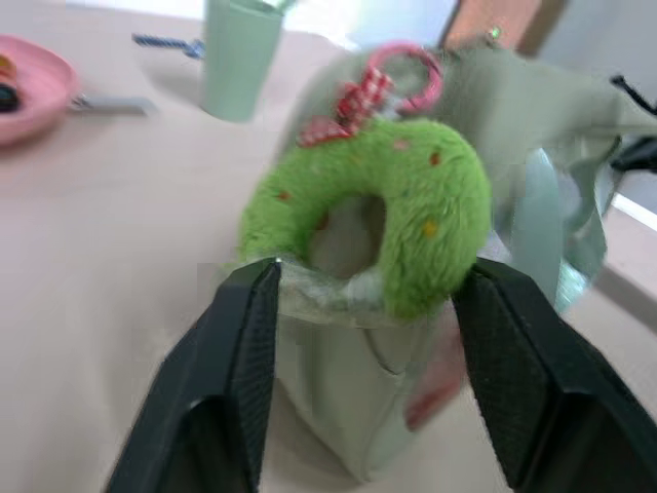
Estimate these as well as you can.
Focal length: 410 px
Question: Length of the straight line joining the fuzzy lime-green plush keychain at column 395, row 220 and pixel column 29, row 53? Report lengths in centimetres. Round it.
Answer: 35 centimetres

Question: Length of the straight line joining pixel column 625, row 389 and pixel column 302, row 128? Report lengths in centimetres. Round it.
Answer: 11 centimetres

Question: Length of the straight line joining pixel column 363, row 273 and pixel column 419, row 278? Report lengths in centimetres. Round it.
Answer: 2 centimetres

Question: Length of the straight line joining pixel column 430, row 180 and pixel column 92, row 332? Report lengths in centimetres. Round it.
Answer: 17 centimetres

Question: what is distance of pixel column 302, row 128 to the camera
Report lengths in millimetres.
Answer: Somewhere near 130 millimetres.

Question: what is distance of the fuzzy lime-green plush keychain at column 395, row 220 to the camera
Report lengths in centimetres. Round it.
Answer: Estimated at 9 centimetres.

